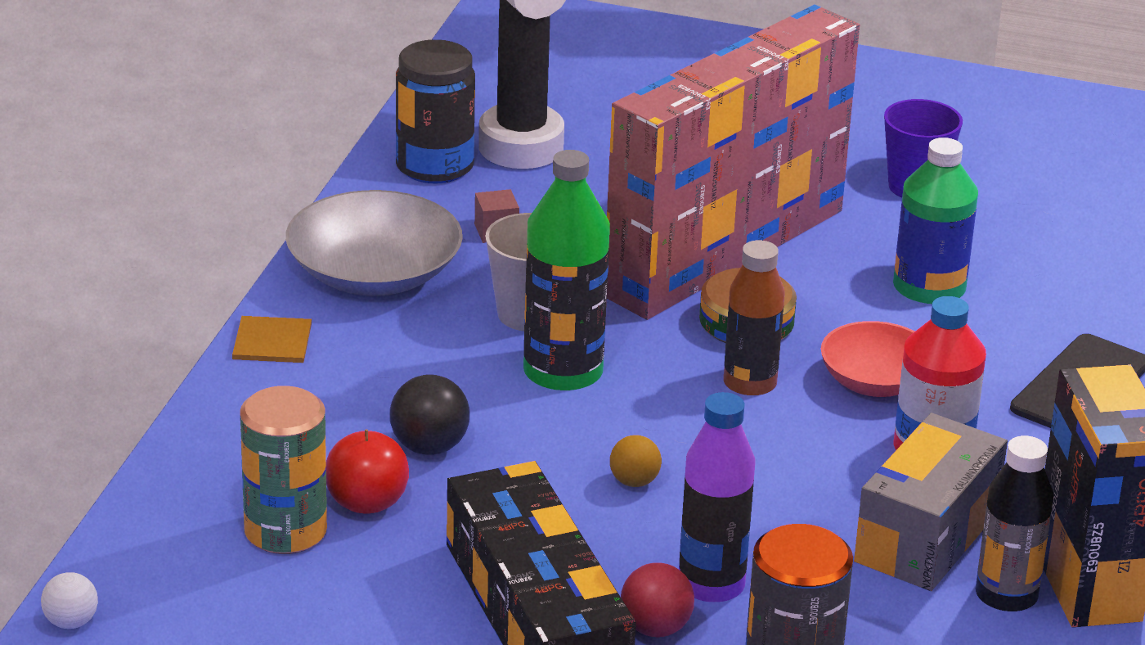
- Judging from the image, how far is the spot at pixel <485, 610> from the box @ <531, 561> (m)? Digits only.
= 0.07
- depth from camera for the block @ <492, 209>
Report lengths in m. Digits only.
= 2.72
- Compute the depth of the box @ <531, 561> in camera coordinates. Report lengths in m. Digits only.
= 2.23
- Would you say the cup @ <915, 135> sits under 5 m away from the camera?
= Yes.
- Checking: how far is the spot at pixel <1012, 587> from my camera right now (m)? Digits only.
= 2.29
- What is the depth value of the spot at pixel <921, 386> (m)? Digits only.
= 2.42
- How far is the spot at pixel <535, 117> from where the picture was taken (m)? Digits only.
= 2.84
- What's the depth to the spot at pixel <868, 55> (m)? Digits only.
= 3.07
